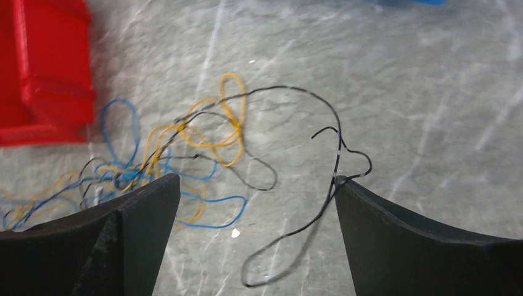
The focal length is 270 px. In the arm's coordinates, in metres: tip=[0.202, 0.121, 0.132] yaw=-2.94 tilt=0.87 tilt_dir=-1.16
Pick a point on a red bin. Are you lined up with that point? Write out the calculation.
Red bin: pixel (46, 86)
Spot straight below the gripper: (290, 162)
Error right in the picture ≈ -0.225 m
Error up in the picture ≈ 0.074 m
Picture right, in the arm's axes = (cos(yaw), sin(yaw)) = (cos(-2.94), sin(-2.94)) = (-0.980, -0.200)
Picture up, in the arm's axes = (-sin(yaw), cos(yaw)) = (0.200, -0.980)
Move = error right × picture right + error up × picture up = -0.225 × (-0.980, -0.200) + 0.074 × (0.200, -0.980) = (0.235, -0.028) m
Target = tip + move = (0.202, 0.121) + (0.235, -0.028) = (0.437, 0.093) m
Length of the move = √(0.235² + (-0.028)²) = 0.237 m
Lined up (within 0.02 m)? 0.237 ≥ 0.02, so no
